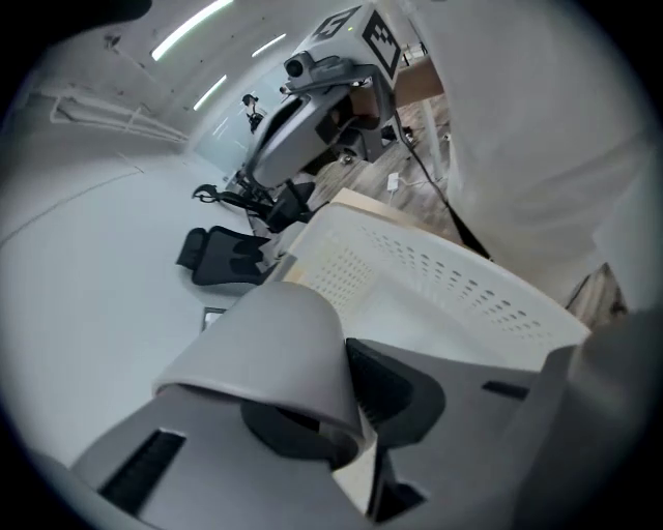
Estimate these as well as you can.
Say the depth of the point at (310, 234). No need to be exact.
21 cm or so.

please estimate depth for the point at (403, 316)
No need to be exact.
28 cm from the camera.

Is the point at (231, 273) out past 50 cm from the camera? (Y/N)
Y.

